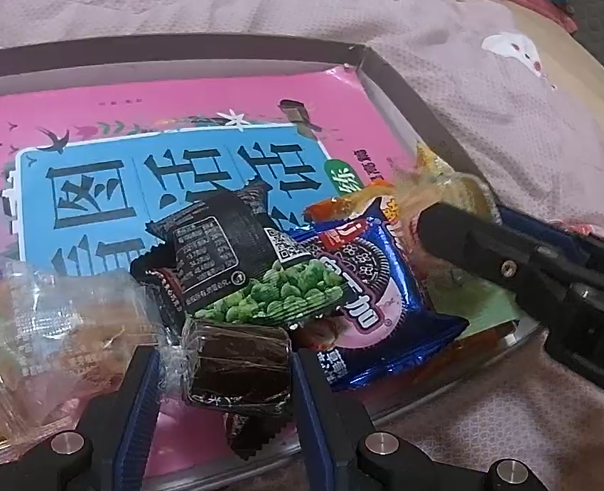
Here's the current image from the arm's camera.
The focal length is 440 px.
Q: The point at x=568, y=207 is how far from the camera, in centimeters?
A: The depth is 32.0 cm.
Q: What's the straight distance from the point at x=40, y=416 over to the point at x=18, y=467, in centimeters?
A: 4.8 cm or so.
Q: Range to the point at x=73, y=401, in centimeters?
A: The depth is 10.8 cm.
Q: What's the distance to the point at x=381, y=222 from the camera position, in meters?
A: The camera is 0.170 m from the point at x=381, y=222.
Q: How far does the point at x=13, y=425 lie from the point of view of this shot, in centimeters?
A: Maybe 9.7 cm.
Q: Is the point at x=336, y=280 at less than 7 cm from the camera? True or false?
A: False.
